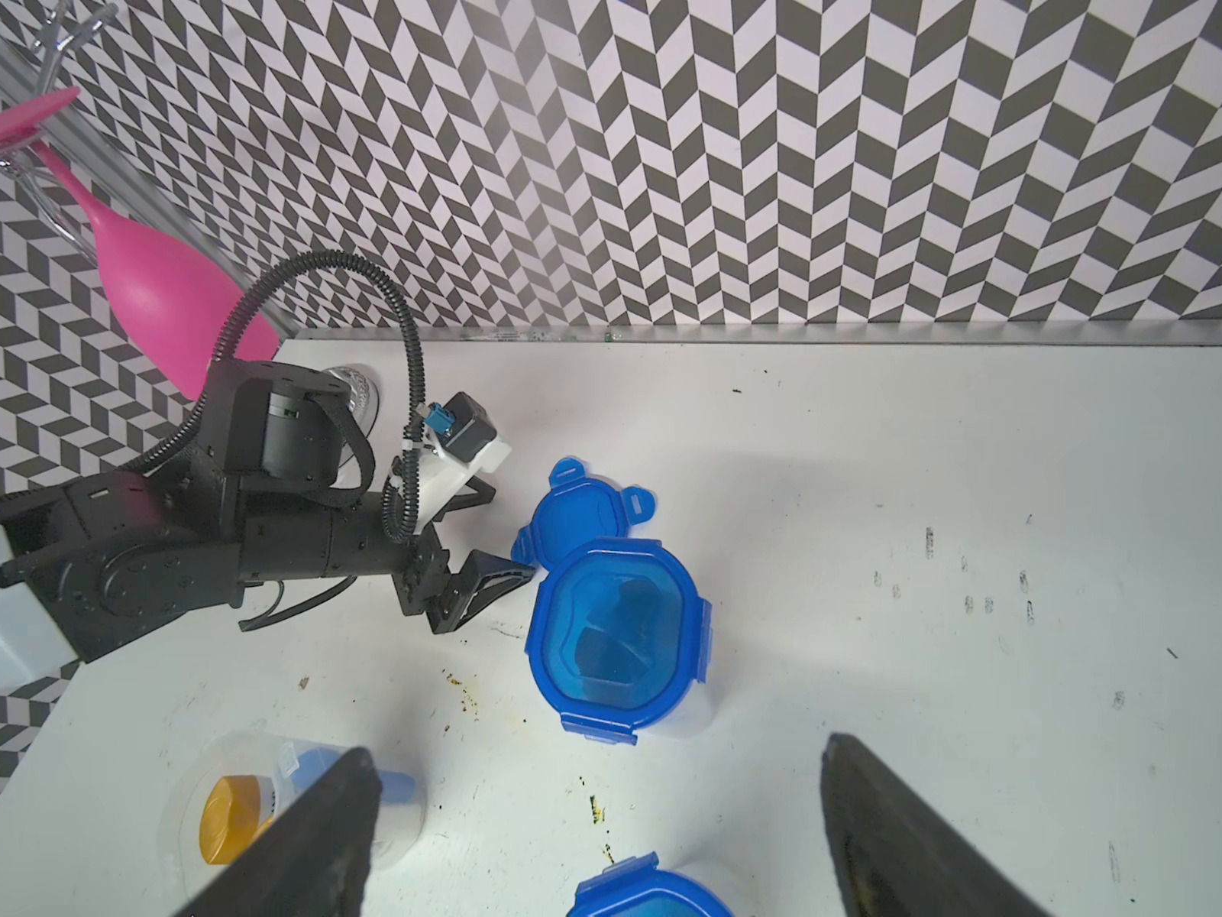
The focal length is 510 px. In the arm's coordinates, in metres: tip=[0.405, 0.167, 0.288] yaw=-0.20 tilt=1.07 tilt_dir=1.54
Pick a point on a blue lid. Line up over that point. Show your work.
Blue lid: at (617, 644)
Spot straight below the gripper: (708, 821)
Gap right in the image ≈ -0.021 m
Gap up in the image ≈ 0.061 m
Image right, in the arm's axes = (cos(yaw), sin(yaw)) = (cos(-0.20), sin(-0.20)) = (0.980, -0.199)
Image up, in the arm's axes = (-sin(yaw), cos(yaw)) = (0.199, 0.980)
Move = gap right · image right + gap up · image up = -0.021 · (0.980, -0.199) + 0.061 · (0.199, 0.980) = (-0.008, 0.064) m
Target = tip + move = (0.405, 0.167) + (-0.008, 0.064) = (0.397, 0.231) m
Length of the move = √((-0.008)² + 0.064²) = 0.064 m
Already lined up (within 0.02 m)? 0.064 ≥ 0.02, so no
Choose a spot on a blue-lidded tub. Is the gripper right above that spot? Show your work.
Blue-lidded tub: at (628, 876)
Spot straight below the gripper: (708, 821)
Gap right in the image ≈ -0.020 m
Gap up in the image ≈ -0.020 m
Image right, in the arm's axes = (cos(yaw), sin(yaw)) = (cos(-0.20), sin(-0.20)) = (0.980, -0.199)
Image up, in the arm's axes = (-sin(yaw), cos(yaw)) = (0.199, 0.980)
Move = gap right · image right + gap up · image up = -0.020 · (0.980, -0.199) + (-0.020) · (0.199, 0.980) = (-0.024, -0.016) m
Target = tip + move = (0.405, 0.167) + (-0.024, -0.016) = (0.381, 0.151) m
Length of the move = √((-0.024)² + (-0.016)²) = 0.029 m
Lined up (within 0.02 m)? 0.029 ≥ 0.02, so no
